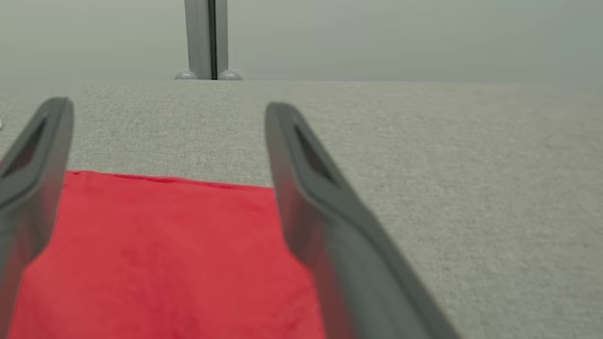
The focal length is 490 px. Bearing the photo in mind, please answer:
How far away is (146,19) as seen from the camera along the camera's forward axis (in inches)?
28.03

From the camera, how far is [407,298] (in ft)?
0.242

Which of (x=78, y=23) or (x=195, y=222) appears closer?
(x=195, y=222)

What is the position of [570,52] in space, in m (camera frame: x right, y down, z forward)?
(0.371, -0.169, 0.774)

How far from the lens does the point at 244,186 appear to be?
308 millimetres

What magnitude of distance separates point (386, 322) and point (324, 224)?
0.057ft

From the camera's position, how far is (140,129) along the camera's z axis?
37.5 cm

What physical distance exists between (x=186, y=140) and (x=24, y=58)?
55.7 cm

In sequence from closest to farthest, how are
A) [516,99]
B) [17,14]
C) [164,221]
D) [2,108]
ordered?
1. [164,221]
2. [2,108]
3. [516,99]
4. [17,14]

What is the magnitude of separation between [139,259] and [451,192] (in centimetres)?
19.9

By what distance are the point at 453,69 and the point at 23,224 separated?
0.777 metres

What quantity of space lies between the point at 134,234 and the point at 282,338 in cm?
9.9

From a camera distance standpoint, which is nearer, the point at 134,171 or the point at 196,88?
the point at 134,171

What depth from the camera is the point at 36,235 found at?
77mm

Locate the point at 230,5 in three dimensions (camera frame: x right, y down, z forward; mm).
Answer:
(-103, -247, 711)

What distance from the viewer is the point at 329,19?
0.732m

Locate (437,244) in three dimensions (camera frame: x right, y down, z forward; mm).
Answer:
(71, 39, 304)

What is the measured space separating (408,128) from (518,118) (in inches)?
3.72

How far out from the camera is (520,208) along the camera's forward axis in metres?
0.338

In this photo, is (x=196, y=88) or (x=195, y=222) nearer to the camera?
(x=195, y=222)

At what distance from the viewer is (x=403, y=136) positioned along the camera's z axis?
39.9cm

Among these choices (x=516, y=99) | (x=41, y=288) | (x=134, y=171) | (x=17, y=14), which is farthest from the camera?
(x=17, y=14)

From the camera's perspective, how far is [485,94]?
48.3 centimetres
